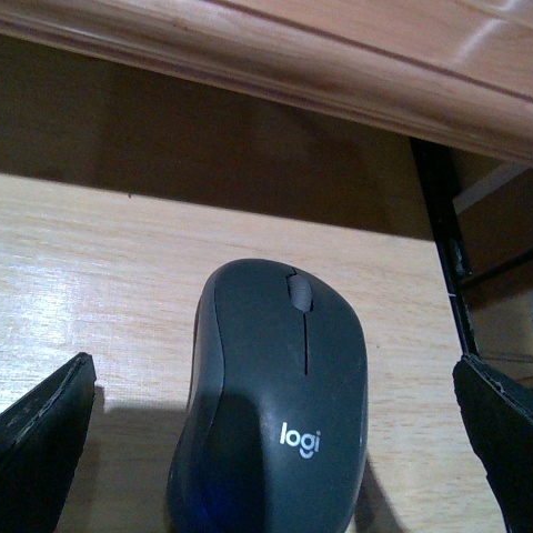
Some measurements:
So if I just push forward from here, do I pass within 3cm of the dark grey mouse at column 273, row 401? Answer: Yes
